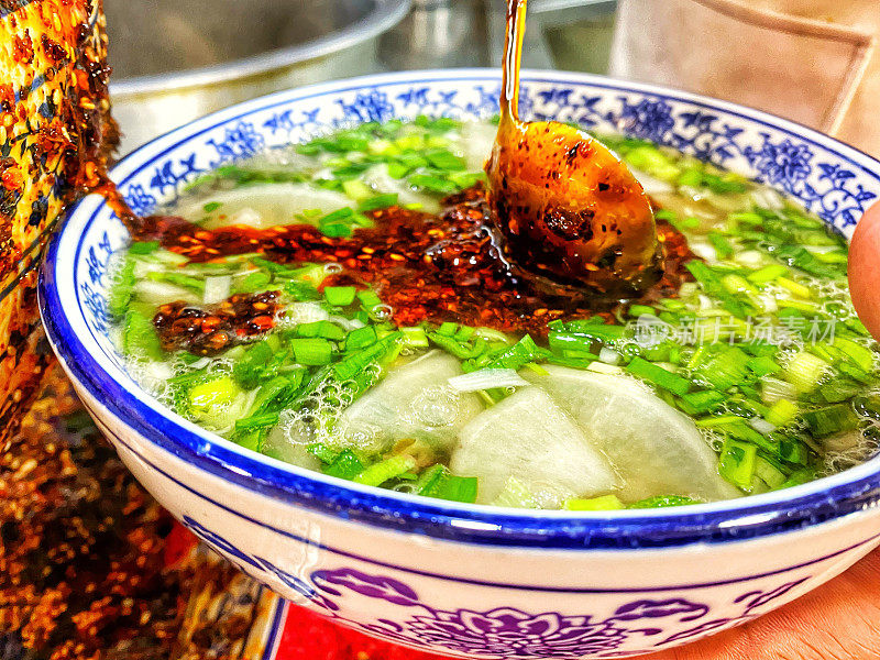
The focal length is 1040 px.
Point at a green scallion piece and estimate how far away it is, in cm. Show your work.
Pixel: (663, 502)
Opposite edges: (626, 507), (697, 499)
Apparent size = sqrt((697 - 626)^2 + (507 - 499)^2) = 71 px
Actual size: about 1.4 cm
Distance from the camera = focal length * actual size / apparent size = 1040 * 1.4 / 71 = 20.5 cm
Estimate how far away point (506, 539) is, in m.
0.168
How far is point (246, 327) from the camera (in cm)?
25.3
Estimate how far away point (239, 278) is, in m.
0.273
